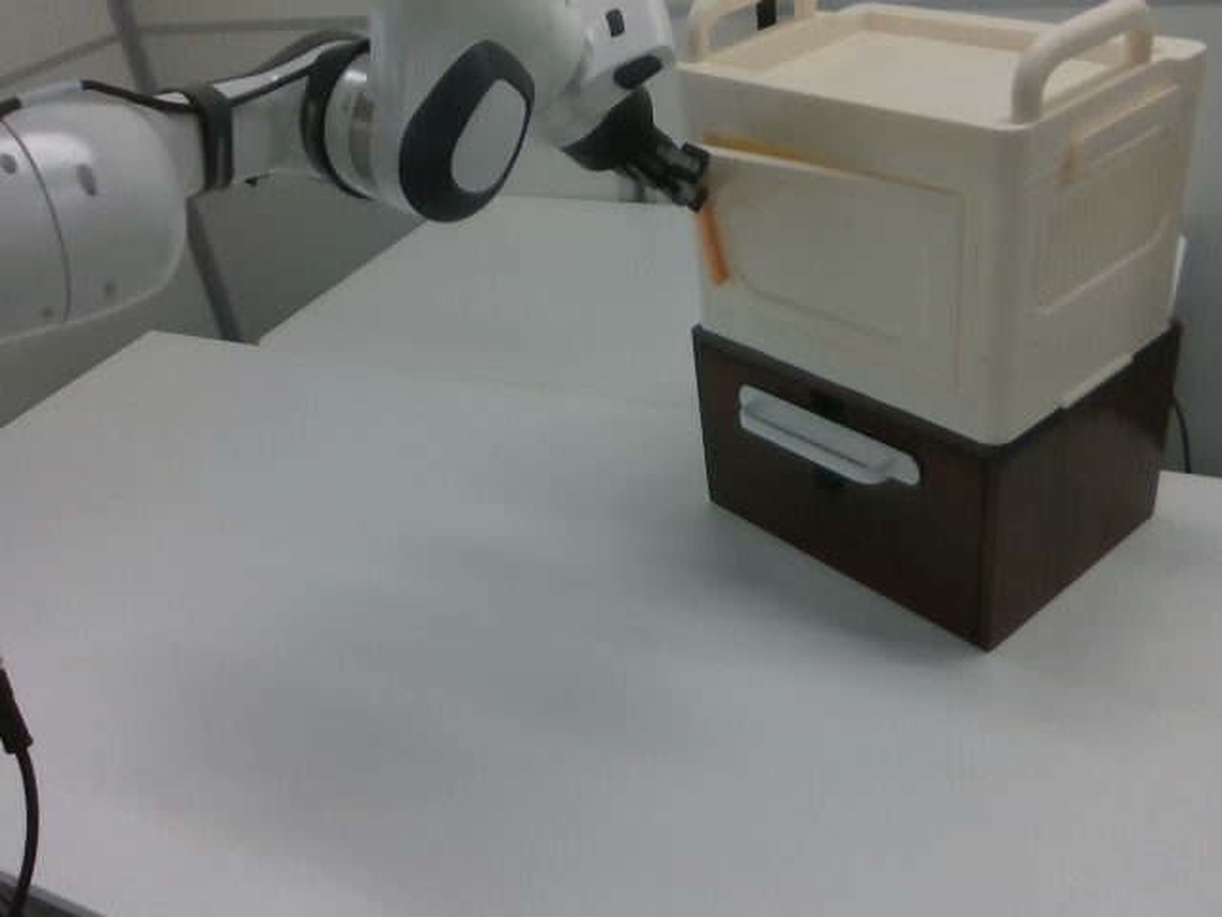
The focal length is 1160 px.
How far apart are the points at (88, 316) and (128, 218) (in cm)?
5.7
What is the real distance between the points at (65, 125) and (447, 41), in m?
0.230
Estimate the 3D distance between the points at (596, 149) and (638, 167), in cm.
5.7
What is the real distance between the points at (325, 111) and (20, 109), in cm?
21.3
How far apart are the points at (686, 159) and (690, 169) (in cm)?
0.8
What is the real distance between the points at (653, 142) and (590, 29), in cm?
10.7
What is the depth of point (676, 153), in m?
0.870
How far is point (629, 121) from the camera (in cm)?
83.2
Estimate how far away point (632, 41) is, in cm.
77.0
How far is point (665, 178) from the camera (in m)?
0.914
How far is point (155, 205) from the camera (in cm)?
57.7
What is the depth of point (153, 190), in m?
0.576
